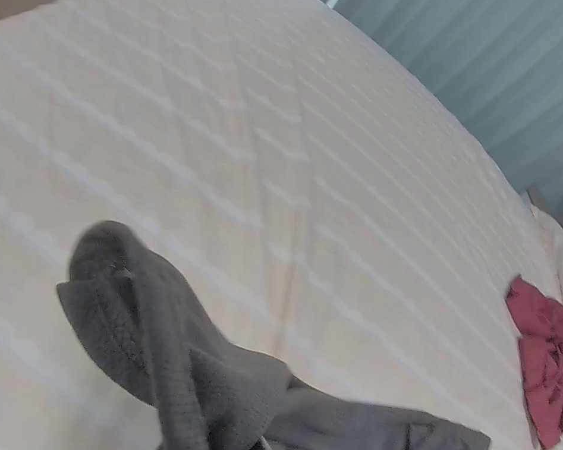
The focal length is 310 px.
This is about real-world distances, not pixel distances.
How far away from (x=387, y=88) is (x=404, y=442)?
850mm

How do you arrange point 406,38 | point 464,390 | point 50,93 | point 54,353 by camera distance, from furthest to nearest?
point 406,38 > point 464,390 > point 50,93 > point 54,353

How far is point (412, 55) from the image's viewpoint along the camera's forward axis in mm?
1346

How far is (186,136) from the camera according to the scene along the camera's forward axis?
346 millimetres

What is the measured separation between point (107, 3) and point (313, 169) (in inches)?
17.59

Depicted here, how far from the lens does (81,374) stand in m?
0.18

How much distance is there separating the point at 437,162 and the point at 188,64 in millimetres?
635

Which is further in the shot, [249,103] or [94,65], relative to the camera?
[249,103]

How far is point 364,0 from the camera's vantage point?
1246mm

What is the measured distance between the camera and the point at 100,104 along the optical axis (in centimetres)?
30.4

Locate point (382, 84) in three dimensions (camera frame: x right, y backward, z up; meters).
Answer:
(0.295, -0.853, 0.398)

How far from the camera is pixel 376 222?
47.2cm

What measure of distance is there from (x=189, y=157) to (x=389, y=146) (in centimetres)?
45.4

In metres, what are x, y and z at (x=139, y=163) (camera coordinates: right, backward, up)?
(-0.143, -0.294, 0.066)

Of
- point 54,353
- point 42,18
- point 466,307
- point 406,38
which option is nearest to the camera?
point 54,353

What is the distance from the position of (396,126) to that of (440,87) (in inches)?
37.11

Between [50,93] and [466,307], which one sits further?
[466,307]

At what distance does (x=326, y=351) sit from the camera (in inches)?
12.16

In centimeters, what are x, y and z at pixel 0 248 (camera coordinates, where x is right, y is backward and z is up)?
(-22.2, -18.2, -1.3)

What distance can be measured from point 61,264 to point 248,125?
0.964 feet

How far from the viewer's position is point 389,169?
585 mm

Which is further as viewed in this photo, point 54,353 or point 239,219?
point 239,219

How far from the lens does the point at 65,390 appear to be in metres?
0.17
